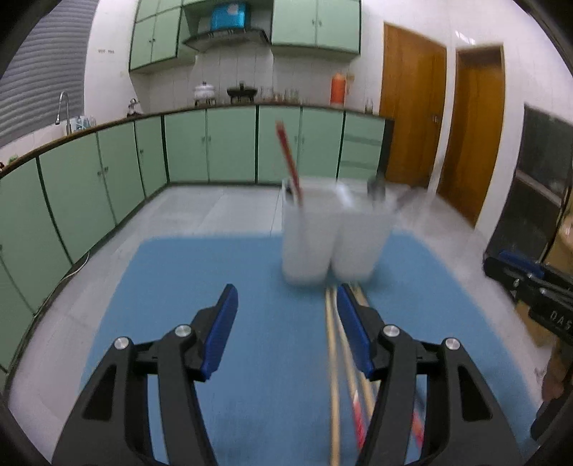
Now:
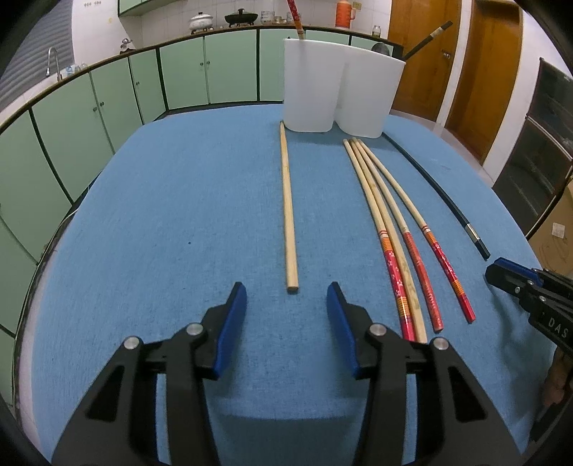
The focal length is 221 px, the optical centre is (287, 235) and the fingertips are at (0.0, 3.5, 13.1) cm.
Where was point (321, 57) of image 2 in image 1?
[318, 224]
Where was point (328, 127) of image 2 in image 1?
[323, 277]
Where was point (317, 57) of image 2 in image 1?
[315, 224]
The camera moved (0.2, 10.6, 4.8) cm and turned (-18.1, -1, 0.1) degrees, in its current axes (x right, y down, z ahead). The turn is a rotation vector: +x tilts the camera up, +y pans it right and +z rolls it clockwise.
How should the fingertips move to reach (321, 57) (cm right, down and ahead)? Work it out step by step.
Same point in image 1: (318, 224)
Lens distortion: too large to triangulate
Depth by eye ≈ 17.9 cm
Right of the camera ≈ 3.7 cm
Down from the camera ≈ -19.4 cm
From the fingertips = (right, down, depth) - fingertips = (3.7, -19.4, 17.9) - (0.0, 3.5, 13.1) = (3.7, -22.9, 4.8) cm
Would the fingertips close on that exact spot? no
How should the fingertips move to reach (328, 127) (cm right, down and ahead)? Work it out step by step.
Same point in image 1: (323, 277)
Lens distortion: too large to triangulate
Depth by eye ≈ 26.3 cm
Right of the camera ≈ 5.4 cm
Down from the camera ≈ -14.3 cm
From the fingertips = (right, down, depth) - fingertips = (5.4, -14.3, 26.3) - (0.0, 3.5, 13.1) = (5.4, -17.8, 13.2) cm
Would the fingertips close on that exact spot? no
